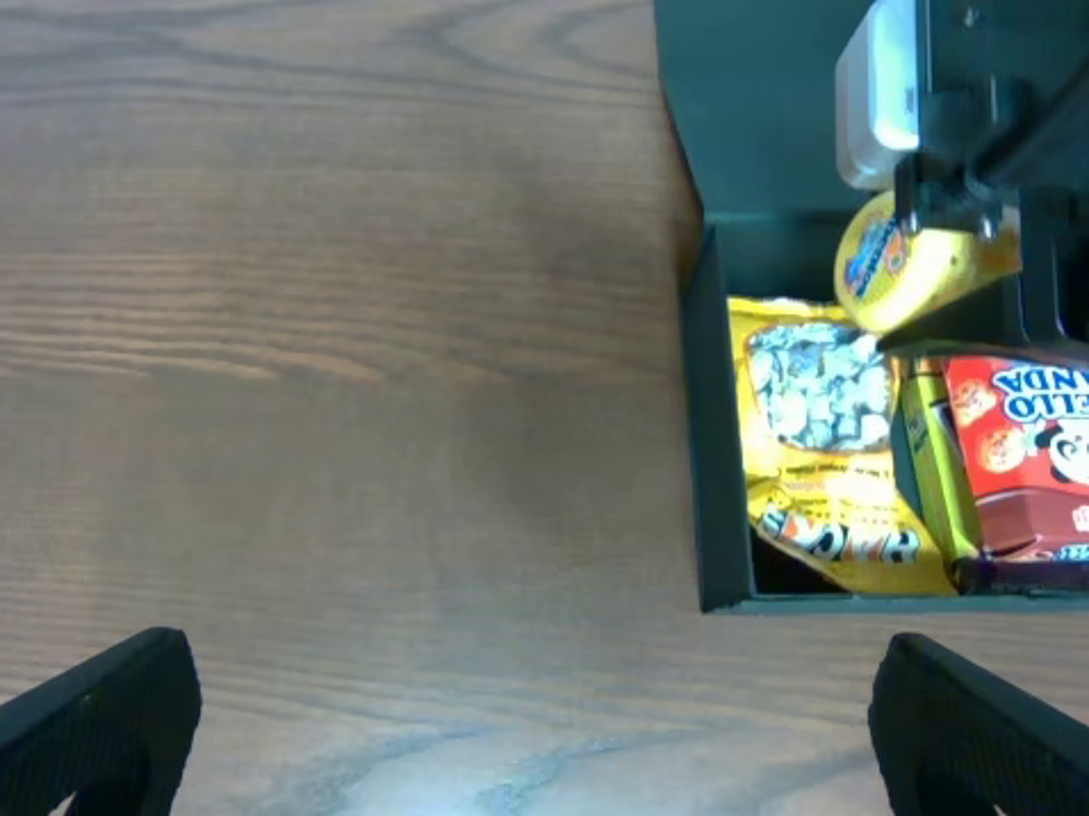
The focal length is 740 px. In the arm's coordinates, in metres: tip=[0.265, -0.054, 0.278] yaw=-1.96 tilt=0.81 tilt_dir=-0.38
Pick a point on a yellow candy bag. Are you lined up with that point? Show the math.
Yellow candy bag: pixel (819, 379)
Going straight down, the gripper lands at: (526, 679)
Offset right in the image ≈ 0.147 m
Offset up in the image ≈ 0.146 m
Image right, in the arm's axes = (cos(yaw), sin(yaw)) = (cos(-1.96), sin(-1.96)) = (-0.379, -0.925)
Image up, in the arm's axes = (-sin(yaw), cos(yaw)) = (0.925, -0.379)
Move = offset right × image right + offset up × image up = 0.147 × (-0.379, -0.925) + 0.146 × (0.925, -0.379) = (0.079, -0.191) m
Goal = tip + move = (0.265, -0.054) + (0.079, -0.191) = (0.344, -0.245) m
Length of the move = √(0.079² + (-0.191)²) = 0.207 m
Lined up (within 0.02 m)? 0.207 ≥ 0.02, so no
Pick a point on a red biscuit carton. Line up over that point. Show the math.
Red biscuit carton: pixel (1060, 475)
Going straight down, the gripper lands at: (526, 679)
Offset right in the image ≈ 0.226 m
Offset up in the image ≈ 0.083 m
Image right, in the arm's axes = (cos(yaw), sin(yaw)) = (cos(-1.96), sin(-1.96)) = (-0.379, -0.925)
Image up, in the arm's axes = (-sin(yaw), cos(yaw)) = (0.925, -0.379)
Move = offset right × image right + offset up × image up = 0.226 × (-0.379, -0.925) + 0.083 × (0.925, -0.379) = (-0.009, -0.241) m
Goal = tip + move = (0.265, -0.054) + (-0.009, -0.241) = (0.256, -0.295) m
Length of the move = √((-0.009)² + (-0.241)²) = 0.241 m
Lined up before the move (within 0.02 m)? 0.241 ≥ 0.02, so no
